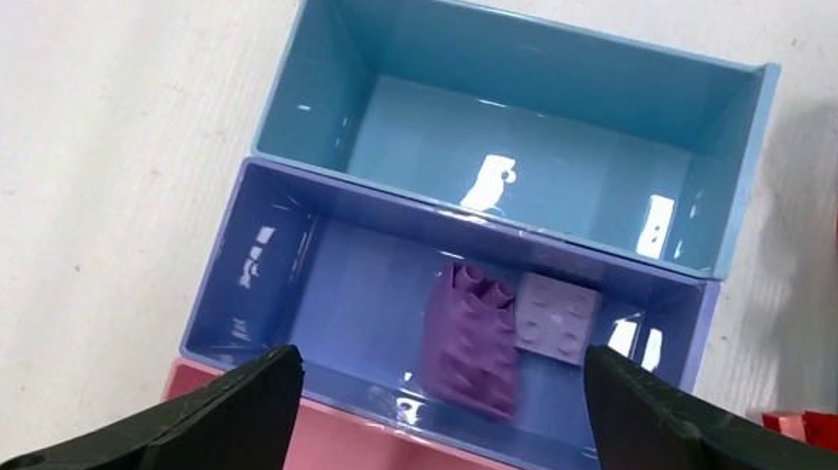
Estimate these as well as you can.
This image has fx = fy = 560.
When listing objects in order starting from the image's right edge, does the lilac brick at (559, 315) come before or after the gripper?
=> before
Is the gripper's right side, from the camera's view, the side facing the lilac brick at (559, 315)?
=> yes
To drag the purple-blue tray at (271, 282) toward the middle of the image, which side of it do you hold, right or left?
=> right
